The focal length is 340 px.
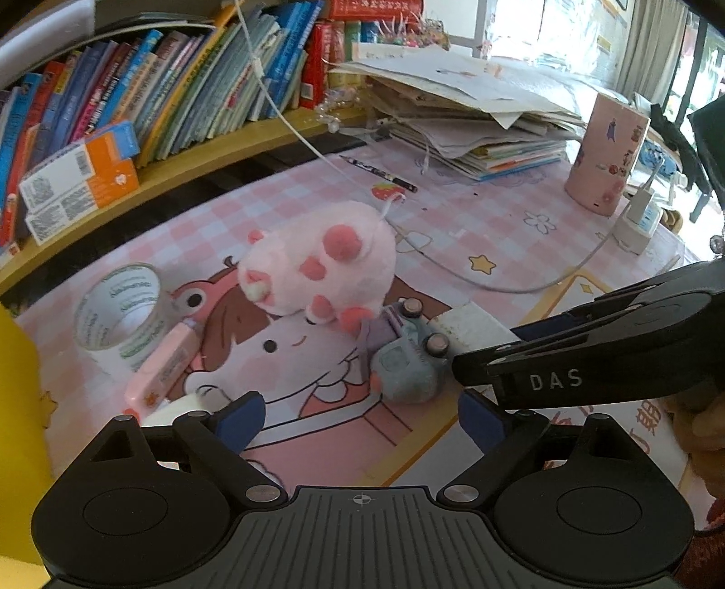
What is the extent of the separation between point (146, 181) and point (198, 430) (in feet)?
1.18

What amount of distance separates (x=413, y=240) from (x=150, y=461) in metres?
0.28

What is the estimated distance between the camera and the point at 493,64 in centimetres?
47.2

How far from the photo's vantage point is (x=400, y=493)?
0.06 metres

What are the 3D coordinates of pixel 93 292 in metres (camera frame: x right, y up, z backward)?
(-0.210, 0.016, -0.200)

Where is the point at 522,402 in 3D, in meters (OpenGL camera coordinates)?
(0.056, -0.032, -0.108)

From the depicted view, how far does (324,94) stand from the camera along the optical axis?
17.24 inches

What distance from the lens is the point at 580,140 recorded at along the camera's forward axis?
1.283ft

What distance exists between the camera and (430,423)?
195mm

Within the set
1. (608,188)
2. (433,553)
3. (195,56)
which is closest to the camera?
(433,553)

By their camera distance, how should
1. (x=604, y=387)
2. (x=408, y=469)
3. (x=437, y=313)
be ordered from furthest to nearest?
1. (x=437, y=313)
2. (x=408, y=469)
3. (x=604, y=387)

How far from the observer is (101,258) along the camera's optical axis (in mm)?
285

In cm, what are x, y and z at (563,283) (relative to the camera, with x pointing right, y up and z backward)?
(18.9, 2.7, -27.9)

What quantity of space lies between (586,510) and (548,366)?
55mm

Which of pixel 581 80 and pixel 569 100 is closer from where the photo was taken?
pixel 569 100

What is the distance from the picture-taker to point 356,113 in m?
0.43

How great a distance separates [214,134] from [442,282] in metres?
0.36

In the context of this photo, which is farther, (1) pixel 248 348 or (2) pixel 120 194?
(2) pixel 120 194

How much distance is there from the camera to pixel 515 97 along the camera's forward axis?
1.028ft

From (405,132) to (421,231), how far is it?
23.0 centimetres

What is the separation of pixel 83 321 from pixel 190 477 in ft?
0.71

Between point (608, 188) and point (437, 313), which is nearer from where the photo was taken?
point (437, 313)

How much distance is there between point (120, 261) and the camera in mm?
283
